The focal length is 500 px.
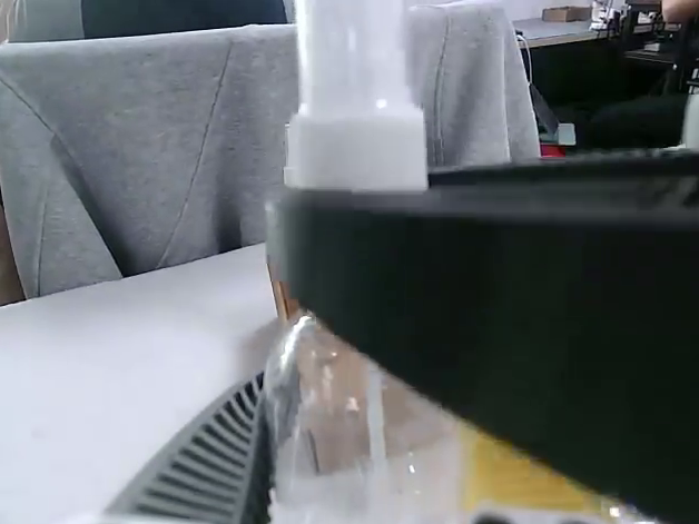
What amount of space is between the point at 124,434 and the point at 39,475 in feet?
0.160

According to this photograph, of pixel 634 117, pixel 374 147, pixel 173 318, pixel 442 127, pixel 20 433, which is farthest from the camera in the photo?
pixel 634 117

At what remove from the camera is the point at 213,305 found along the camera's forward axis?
441 mm

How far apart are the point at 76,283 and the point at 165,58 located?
230mm

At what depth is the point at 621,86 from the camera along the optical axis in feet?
7.219

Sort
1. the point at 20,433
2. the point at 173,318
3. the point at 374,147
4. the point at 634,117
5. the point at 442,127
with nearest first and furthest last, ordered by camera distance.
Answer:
the point at 374,147
the point at 20,433
the point at 173,318
the point at 442,127
the point at 634,117

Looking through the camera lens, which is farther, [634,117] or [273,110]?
[634,117]

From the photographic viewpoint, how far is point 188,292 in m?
0.463

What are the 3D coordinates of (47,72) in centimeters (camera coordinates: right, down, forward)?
(-23.9, -15.0, 40.2)

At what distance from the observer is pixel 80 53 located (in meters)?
0.398

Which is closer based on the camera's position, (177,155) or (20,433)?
(20,433)

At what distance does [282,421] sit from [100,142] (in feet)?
1.366

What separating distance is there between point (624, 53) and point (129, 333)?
7.428 feet

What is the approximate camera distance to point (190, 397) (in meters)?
0.340

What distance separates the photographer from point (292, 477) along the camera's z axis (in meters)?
0.096

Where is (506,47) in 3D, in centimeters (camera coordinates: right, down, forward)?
(16.3, -22.3, 52.3)

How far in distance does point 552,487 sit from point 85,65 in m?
0.448

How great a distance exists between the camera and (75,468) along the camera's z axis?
0.295 m

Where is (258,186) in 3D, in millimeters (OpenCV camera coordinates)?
(-90, -75, 498)

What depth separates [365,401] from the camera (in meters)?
0.091

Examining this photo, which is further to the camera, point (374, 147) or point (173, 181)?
point (173, 181)

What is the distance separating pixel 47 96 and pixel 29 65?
0.025 m

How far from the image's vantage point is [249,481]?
0.085 meters
